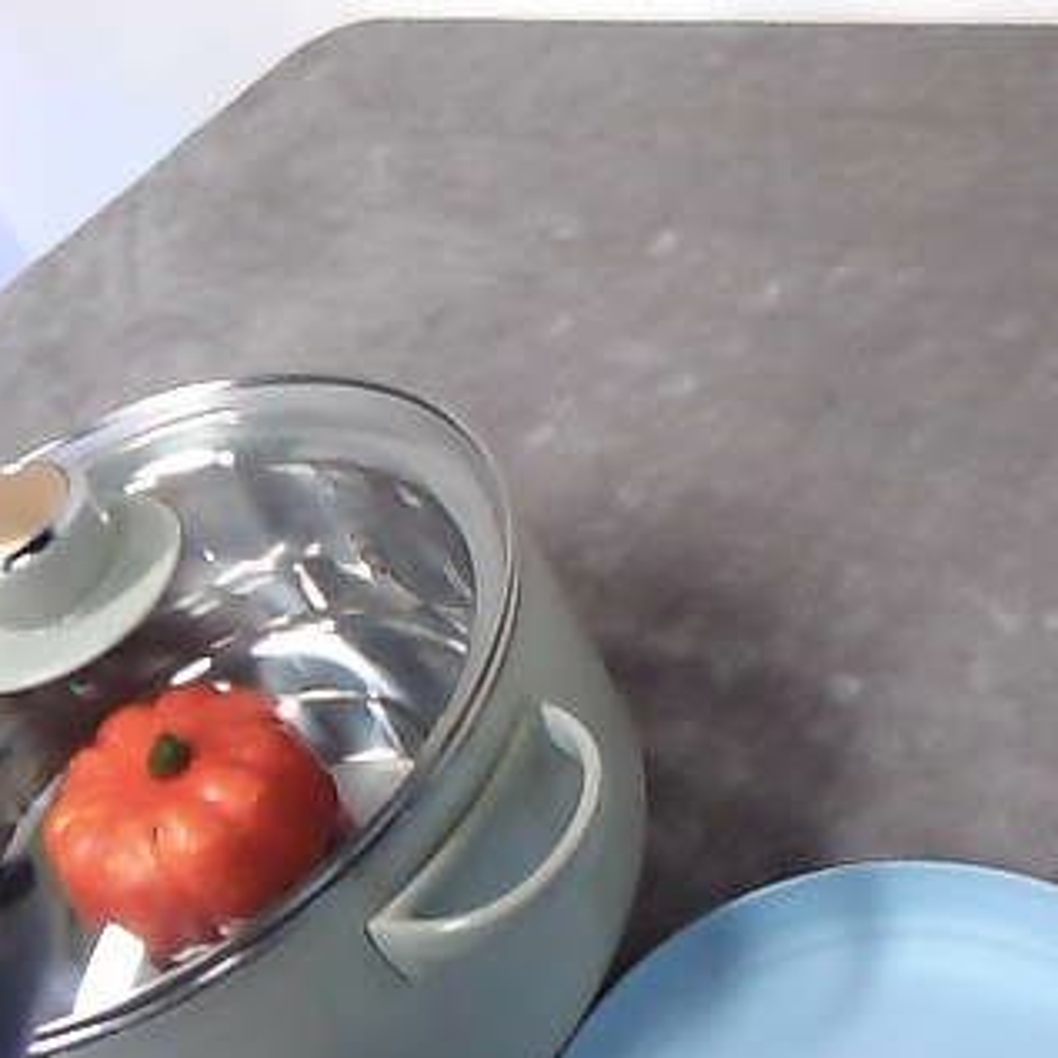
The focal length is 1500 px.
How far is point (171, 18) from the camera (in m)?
1.20
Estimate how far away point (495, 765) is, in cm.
36.9
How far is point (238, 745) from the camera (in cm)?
43.0
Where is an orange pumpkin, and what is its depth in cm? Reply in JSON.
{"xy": [188, 819], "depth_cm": 41.5}
